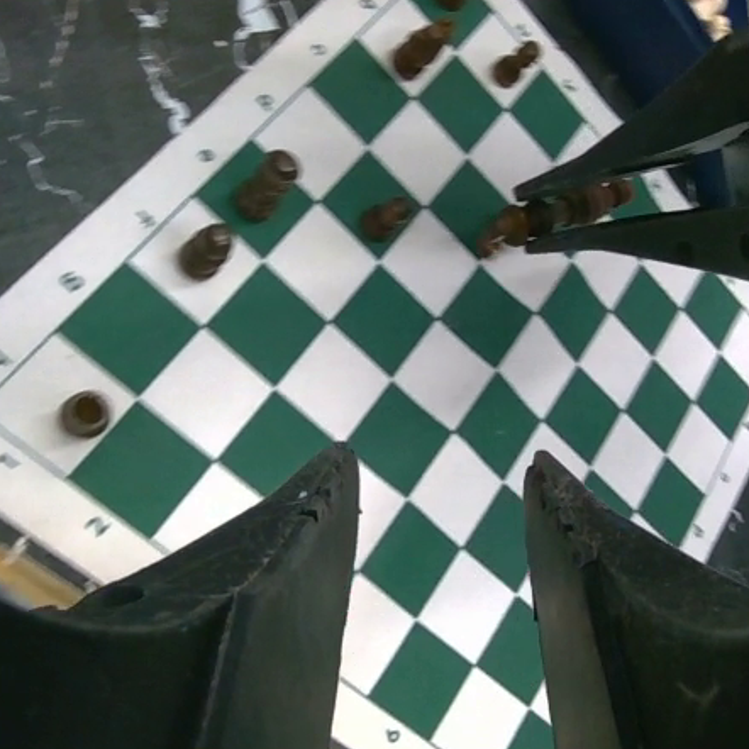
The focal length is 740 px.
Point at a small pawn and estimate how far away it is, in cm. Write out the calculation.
Location: (509, 66)
Opposite edges: (496, 83), (536, 43)
Apparent span = sqrt((536 - 496)^2 + (83 - 43)^2) = 57 px
Physical span ≈ 2.7 cm
Depth = focal length * physical span / apparent span = 740 * 2.7 / 57 = 35.1 cm
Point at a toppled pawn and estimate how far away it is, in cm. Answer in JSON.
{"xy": [419, 49], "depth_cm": 32.2}
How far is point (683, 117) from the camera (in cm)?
20.8
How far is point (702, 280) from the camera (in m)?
0.42
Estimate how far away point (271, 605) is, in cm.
7.5
